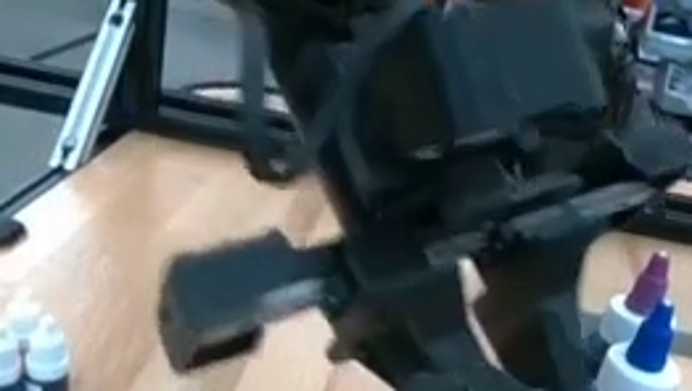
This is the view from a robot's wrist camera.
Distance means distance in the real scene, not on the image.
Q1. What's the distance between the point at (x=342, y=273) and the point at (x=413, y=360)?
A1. roughly 1.3 in

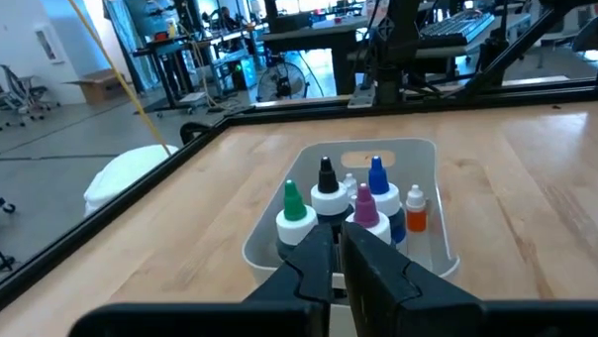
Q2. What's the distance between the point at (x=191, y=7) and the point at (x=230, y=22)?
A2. roughly 20.6 in

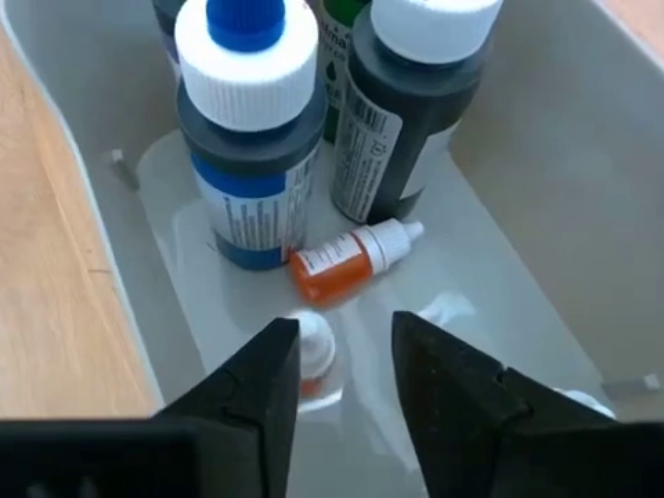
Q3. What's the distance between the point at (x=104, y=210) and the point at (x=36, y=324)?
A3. roughly 2.7 in

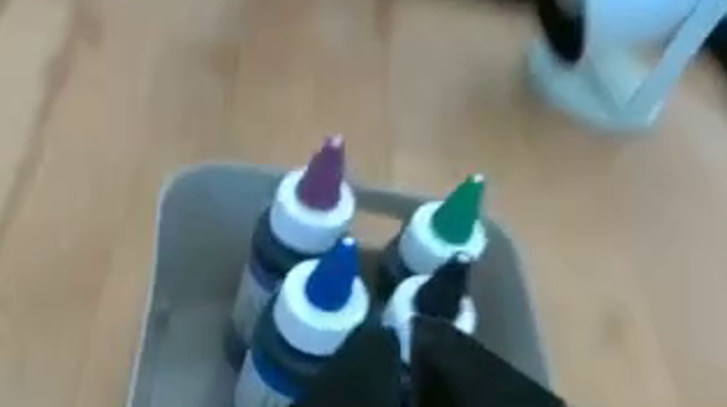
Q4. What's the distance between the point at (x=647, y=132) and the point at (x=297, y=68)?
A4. roughly 9.9 in

